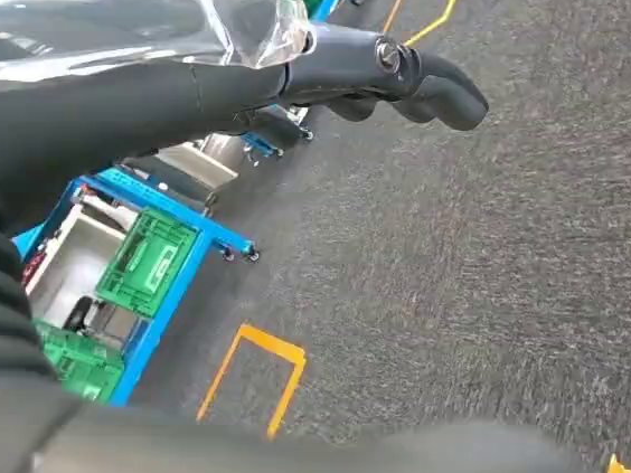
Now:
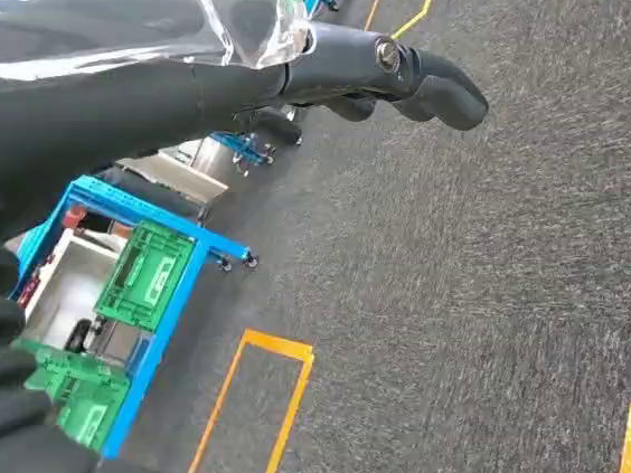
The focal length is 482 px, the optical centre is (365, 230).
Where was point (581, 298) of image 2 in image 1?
[573, 338]
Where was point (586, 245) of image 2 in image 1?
[584, 284]
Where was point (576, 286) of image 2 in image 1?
[570, 325]
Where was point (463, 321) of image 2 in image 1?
[454, 345]
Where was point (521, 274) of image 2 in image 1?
[516, 305]
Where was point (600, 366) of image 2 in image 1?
[585, 411]
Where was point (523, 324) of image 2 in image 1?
[512, 357]
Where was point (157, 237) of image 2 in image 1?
[161, 224]
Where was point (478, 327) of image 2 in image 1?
[468, 353]
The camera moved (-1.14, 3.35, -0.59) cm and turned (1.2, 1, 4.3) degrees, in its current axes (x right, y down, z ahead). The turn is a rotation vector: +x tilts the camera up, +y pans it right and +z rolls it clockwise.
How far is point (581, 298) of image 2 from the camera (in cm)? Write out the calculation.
Match in image 1: (573, 338)
Lens distortion: small
Corrected for the turn = (573, 338) rotated by (-1.2, -1, -4.3) degrees = (572, 332)
Parallax in y = 332 - 298 = 34 px
Pixels from centre = 332 - 230 = 102 px
Depth = (focal length · move down - pixels from centre · move ahead) / parallax = (482 · 3.35 - 102 · (-0.59)) / 34 = (1614.7 - (-60.18)) / 34 = 1674.88 / 34 = 49.3 cm
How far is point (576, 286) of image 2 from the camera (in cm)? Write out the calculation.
Match in image 1: (570, 325)
Lens distortion: small
Corrected for the turn = (570, 325) rotated by (-1.2, -1, -4.3) degrees = (568, 319)
Parallax in y = 319 - 286 = 33 px
Pixels from centre = 319 - 230 = 89 px
Depth = (focal length · move down - pixels from centre · move ahead) / parallax = (482 · 3.35 - 89 · (-0.59)) / 33 = (1614.7 - (-52.51)) / 33 = 1667.21 / 33 = 50.5 cm
